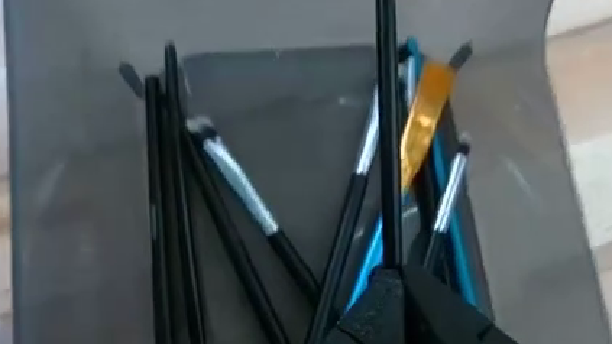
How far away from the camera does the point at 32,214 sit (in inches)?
6.69

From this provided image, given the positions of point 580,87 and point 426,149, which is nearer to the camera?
point 426,149

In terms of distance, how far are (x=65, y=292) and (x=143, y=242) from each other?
2.9 cm

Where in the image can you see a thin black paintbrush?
[385, 112]

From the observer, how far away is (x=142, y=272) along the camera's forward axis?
6.56 inches

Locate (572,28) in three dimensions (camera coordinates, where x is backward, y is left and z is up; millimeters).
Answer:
(-211, -124, 67)

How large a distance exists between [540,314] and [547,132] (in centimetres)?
7.7

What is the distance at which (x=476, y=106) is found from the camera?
0.192m

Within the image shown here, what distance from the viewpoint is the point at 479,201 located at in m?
0.182

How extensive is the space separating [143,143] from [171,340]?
72mm

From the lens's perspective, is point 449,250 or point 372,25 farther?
point 372,25

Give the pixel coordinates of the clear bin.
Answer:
(45, 156)

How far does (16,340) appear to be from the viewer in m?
0.158

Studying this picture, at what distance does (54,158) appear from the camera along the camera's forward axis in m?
0.176

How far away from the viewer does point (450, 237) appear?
17.2 cm

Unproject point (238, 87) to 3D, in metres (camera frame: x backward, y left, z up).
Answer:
(-0.189, 0.026, 0.033)

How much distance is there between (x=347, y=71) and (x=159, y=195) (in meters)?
0.088

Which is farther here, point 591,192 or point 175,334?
point 591,192

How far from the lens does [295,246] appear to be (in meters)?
0.173
